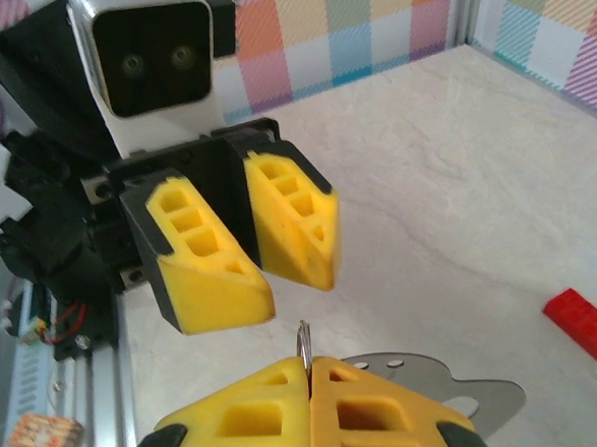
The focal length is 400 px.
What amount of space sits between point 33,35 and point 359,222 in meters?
0.392

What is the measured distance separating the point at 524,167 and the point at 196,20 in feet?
1.705

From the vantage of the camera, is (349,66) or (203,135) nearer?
(203,135)

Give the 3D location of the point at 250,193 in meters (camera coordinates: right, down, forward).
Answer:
(-0.020, -0.013, 0.171)

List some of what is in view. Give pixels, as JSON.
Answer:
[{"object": "grey plate", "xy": [435, 387]}, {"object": "small wire ring", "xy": [304, 339]}]

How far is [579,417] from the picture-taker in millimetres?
328

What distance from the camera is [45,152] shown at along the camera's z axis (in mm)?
264

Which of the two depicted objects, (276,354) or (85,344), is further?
(85,344)

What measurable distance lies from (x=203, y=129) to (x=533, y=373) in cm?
36.0

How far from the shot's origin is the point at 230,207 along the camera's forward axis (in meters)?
0.195

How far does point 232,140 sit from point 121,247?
0.220ft

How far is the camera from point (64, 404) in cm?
40.5

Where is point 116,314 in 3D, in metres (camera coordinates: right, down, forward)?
(-0.216, 0.108, 0.472)

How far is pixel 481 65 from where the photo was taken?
2.374ft

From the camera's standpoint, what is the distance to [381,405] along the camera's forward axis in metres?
0.070

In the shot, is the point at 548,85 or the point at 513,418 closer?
the point at 513,418

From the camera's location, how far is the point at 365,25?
2.463 feet

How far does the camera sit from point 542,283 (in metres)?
0.416
